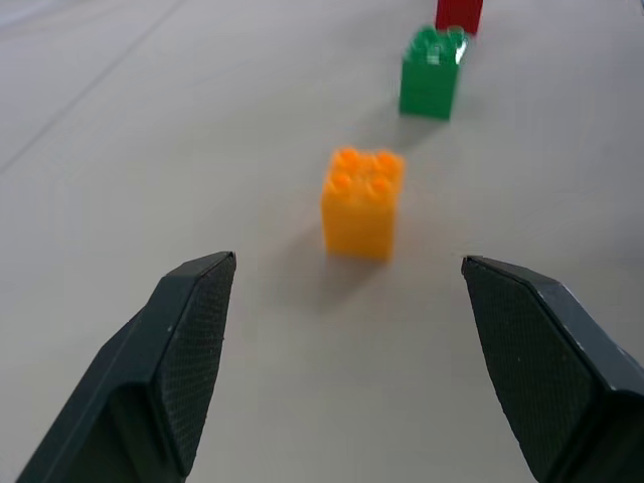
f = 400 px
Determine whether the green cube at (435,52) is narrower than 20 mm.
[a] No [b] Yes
a

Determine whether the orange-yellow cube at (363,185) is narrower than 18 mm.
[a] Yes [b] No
b

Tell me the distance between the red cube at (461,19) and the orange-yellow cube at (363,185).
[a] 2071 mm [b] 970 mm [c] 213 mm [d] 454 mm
c

